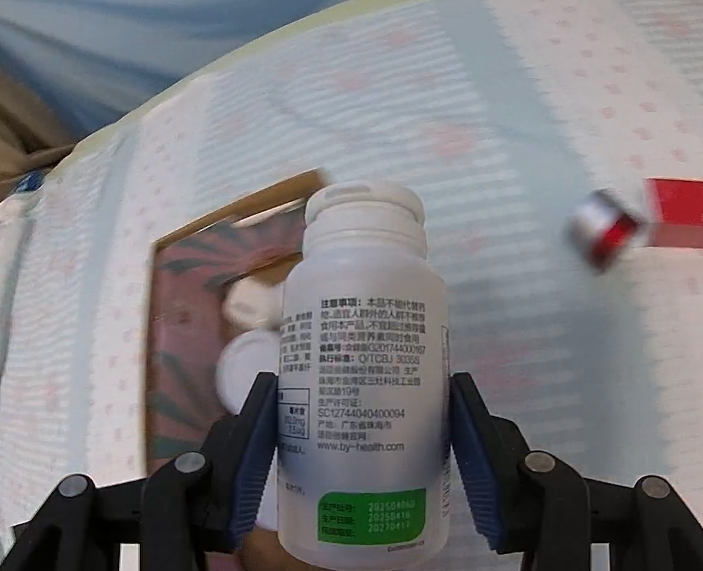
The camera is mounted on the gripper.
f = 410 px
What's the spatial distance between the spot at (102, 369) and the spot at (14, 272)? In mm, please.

461

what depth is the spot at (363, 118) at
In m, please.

0.416

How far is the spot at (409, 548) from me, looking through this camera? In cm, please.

8.4

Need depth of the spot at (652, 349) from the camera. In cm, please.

24.2

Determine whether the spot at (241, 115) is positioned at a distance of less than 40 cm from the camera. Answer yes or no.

no

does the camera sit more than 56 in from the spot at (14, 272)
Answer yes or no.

no

